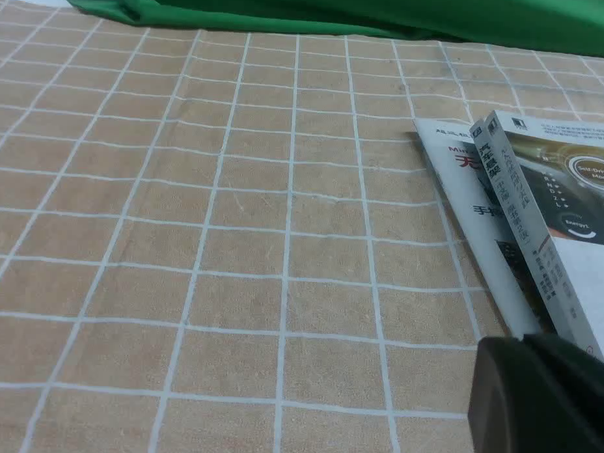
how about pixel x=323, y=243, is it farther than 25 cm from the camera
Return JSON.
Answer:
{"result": true}
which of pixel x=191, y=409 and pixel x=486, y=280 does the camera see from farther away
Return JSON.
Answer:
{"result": "pixel x=486, y=280"}
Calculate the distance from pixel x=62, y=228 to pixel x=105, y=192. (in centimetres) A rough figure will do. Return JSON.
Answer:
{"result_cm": 4}
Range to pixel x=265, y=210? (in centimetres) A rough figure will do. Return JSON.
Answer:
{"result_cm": 38}
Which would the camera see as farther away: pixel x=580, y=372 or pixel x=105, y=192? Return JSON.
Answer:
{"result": "pixel x=105, y=192"}
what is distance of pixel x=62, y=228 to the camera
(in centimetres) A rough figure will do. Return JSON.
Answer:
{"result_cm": 35}
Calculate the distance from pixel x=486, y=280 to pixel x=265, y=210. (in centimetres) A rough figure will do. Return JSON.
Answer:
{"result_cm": 14}
